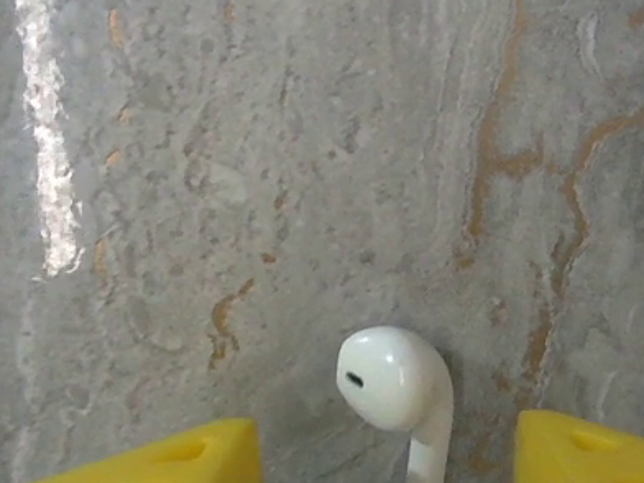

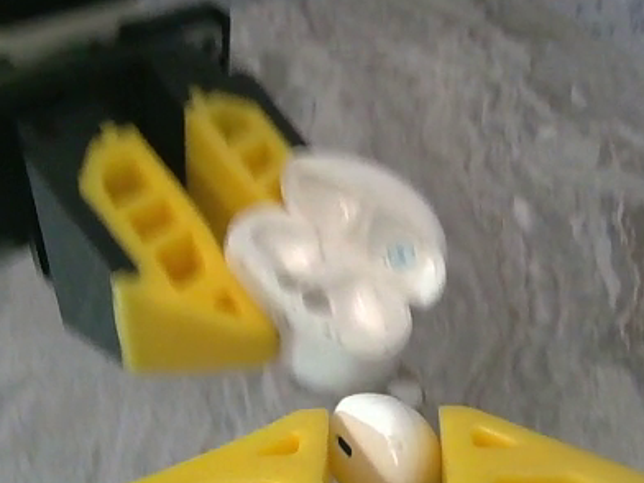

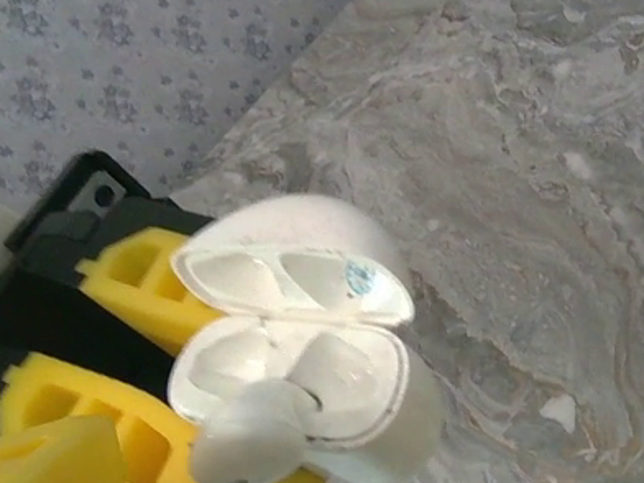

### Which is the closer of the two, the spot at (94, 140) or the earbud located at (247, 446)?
The earbud located at (247, 446)

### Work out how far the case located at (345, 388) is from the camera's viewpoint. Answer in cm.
About 9.8 cm

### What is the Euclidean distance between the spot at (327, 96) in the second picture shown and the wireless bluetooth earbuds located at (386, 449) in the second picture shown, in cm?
About 53.0 cm

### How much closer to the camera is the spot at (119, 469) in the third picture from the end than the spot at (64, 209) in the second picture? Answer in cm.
6.7 cm

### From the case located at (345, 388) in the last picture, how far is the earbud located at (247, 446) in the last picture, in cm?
About 1.6 cm

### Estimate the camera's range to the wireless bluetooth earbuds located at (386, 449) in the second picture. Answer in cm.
About 8.6 cm

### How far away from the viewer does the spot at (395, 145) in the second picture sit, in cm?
About 53.2 cm

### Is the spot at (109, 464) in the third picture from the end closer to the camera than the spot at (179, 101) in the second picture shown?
Yes

